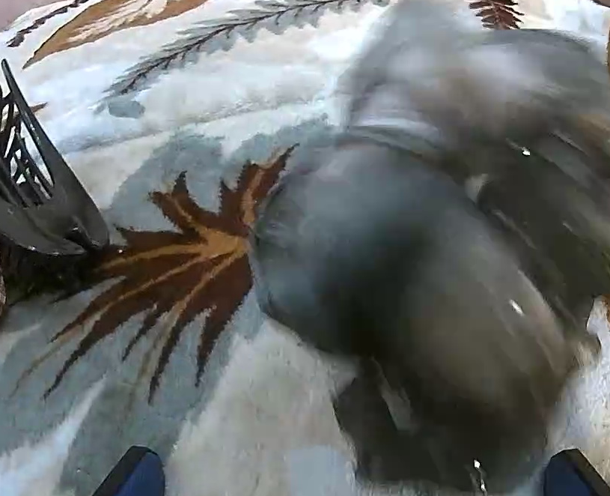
Operator: Compute the depth of pixel x=212, y=243 in camera coordinates. Reply in plain English.
Robot: Depth: 0.154m.
Operator: Camera-wise, pixel x=594, y=479 or pixel x=379, y=46, which is closer? Reply in plain English.
Robot: Pixel x=594, y=479 is nearer.
Operator: Please tell me the depth of pixel x=309, y=114 as seen from the camera. Reply in plain English.
Robot: 0.197m from the camera.
Operator: Depth reading at pixel x=256, y=218? Reply in plain English.
Robot: About 0.160m from the camera.
Operator: Identify the one closer to the camera: pixel x=489, y=431 or pixel x=138, y=177. Reply in plain English.
Robot: It looks like pixel x=489, y=431 is nearer.
Operator: How far off is pixel x=379, y=46 from pixel x=256, y=218? Reply in plain English.
Robot: My estimate is 0.143m.
